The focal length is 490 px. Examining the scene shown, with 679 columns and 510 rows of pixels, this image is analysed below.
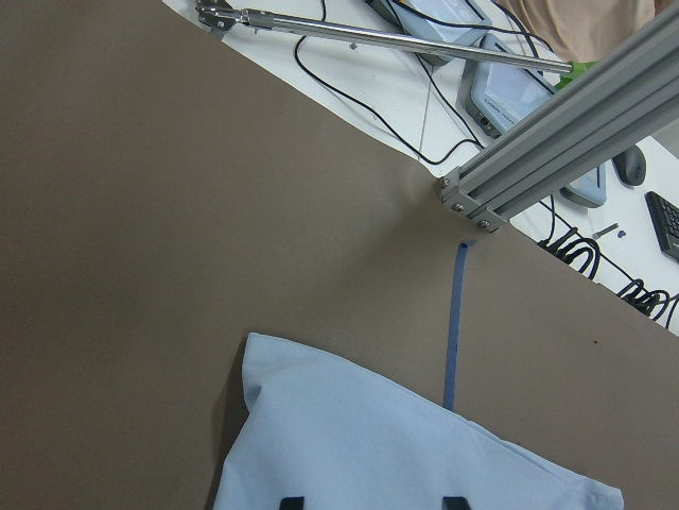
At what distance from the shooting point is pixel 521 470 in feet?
1.230

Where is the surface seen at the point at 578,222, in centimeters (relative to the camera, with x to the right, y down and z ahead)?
(39.0, -5.8, 80.6)

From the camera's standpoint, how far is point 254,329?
307mm

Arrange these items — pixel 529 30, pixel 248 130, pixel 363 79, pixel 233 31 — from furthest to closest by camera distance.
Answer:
pixel 529 30 → pixel 363 79 → pixel 233 31 → pixel 248 130

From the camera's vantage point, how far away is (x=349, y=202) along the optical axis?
1.303ft

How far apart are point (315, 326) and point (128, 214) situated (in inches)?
5.38

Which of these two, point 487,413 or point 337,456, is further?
point 487,413

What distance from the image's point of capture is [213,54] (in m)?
0.386

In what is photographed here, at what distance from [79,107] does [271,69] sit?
0.305 m

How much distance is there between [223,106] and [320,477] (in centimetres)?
26.5

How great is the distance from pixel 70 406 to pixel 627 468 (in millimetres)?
458

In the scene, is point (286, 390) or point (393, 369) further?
point (393, 369)

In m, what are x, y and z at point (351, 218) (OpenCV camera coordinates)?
(0.009, -0.031, 0.391)

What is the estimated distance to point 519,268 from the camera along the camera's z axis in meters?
0.483

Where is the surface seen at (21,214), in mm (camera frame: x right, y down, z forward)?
(-171, -23, 264)

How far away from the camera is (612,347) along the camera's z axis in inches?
20.23

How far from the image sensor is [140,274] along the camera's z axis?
0.933 ft

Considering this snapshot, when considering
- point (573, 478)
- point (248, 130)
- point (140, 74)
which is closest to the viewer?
point (140, 74)

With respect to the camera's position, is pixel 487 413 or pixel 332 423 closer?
pixel 332 423

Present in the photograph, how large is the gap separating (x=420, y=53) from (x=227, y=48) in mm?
436

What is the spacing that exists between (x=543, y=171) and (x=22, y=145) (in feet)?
1.200

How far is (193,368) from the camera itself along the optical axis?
278 mm

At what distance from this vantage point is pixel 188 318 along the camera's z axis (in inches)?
11.35
